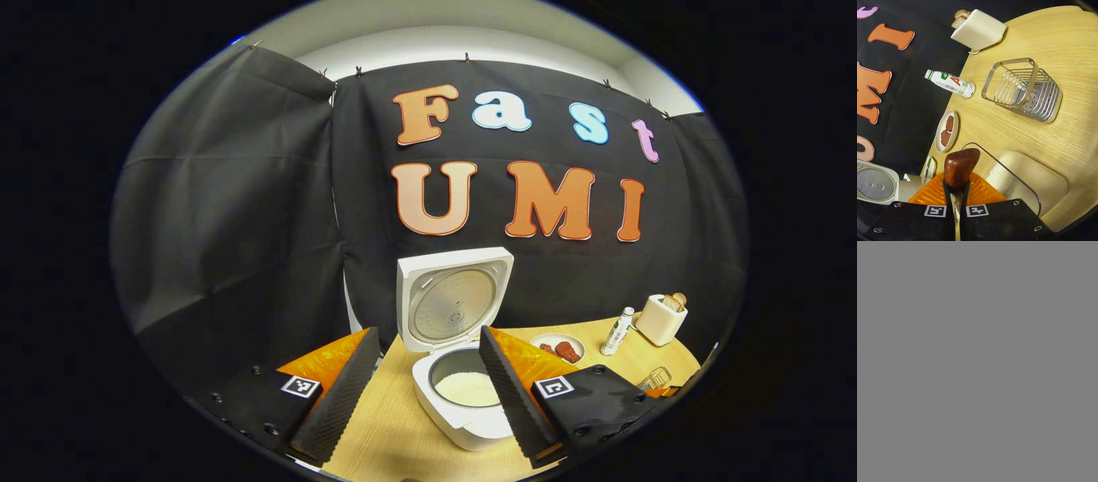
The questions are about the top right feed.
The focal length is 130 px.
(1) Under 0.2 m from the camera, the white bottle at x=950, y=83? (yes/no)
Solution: no
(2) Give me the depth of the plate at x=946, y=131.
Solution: 0.579 m
